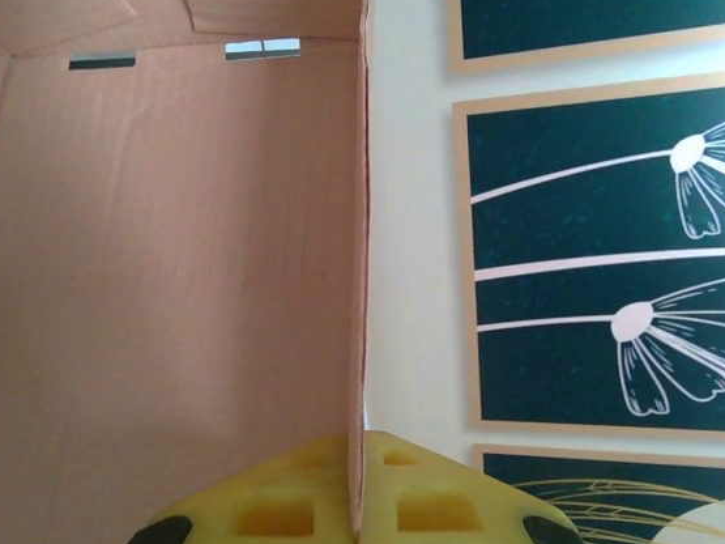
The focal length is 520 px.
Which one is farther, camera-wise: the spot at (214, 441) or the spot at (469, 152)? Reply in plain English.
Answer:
The spot at (469, 152) is deeper.
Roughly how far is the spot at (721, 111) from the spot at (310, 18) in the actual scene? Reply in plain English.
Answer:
The distance is about 397 mm.
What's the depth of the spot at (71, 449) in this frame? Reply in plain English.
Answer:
Its depth is about 101 mm.
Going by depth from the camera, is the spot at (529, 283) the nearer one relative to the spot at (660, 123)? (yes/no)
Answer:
no
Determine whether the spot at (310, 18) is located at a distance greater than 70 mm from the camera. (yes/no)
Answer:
yes
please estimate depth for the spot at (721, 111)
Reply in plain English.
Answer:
Estimated at 391 mm.
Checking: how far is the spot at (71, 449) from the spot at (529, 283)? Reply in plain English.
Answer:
Best guess: 428 mm.
